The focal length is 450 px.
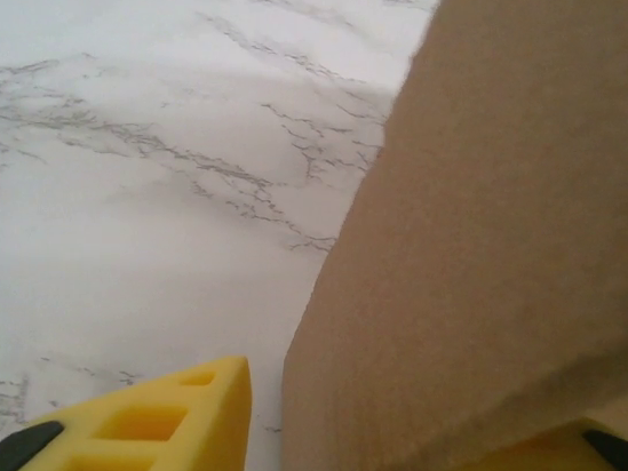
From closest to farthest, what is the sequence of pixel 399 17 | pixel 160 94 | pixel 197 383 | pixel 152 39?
1. pixel 197 383
2. pixel 160 94
3. pixel 152 39
4. pixel 399 17

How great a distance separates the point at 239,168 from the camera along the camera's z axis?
0.212 meters

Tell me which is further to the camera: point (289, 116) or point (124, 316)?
point (289, 116)

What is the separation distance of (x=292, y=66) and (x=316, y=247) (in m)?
0.123

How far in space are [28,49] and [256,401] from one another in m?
0.209

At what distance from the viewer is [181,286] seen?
0.572 feet

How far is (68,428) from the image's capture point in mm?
63

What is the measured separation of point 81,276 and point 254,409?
8.2cm

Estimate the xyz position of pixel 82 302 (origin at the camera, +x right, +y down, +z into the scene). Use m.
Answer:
(-0.084, 0.024, 0.163)

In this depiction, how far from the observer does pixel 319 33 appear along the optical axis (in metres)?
0.284

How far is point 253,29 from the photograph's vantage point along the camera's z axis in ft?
0.897

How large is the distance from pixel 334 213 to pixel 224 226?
0.167 feet

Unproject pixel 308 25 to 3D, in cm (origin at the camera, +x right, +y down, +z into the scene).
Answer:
(-0.4, -13.4, 28.7)

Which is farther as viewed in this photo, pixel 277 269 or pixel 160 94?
pixel 160 94

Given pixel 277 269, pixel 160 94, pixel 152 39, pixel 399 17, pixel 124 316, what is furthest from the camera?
pixel 399 17

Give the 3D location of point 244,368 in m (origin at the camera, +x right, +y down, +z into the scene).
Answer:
(-0.013, 0.026, 0.086)

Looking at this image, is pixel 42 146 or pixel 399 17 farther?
pixel 399 17

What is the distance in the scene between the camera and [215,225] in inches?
7.56

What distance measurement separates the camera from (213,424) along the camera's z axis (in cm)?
6.6

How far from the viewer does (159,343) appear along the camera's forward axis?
0.527 ft

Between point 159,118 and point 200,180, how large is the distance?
43 millimetres

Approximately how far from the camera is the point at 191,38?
257mm

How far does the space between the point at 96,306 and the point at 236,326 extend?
0.167ft
